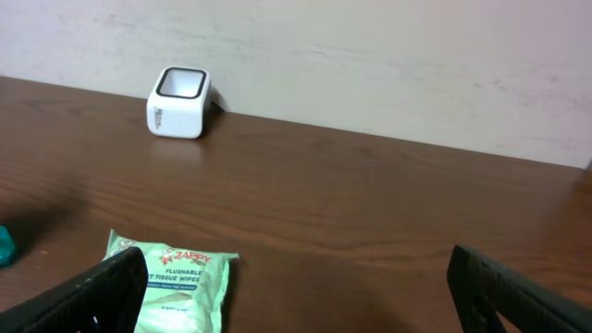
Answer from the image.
Is pixel 246,192 at less than 0.2 metres from the camera?
A) Yes
B) No
Answer:
B
Which is closest to the camera between pixel 253,240 and pixel 558,174?
A) pixel 253,240
B) pixel 558,174
Answer:
A
Distance from camera: which is greater, pixel 382,124 or pixel 206,245?
A) pixel 382,124
B) pixel 206,245
Answer:
A
Need depth of pixel 536,116 from the camera.
A) 0.333 metres
B) 0.566 metres
C) 0.196 metres
Answer:
B
Camera distance of pixel 334,267?
A) 0.304 metres
B) 0.460 metres
Answer:
A
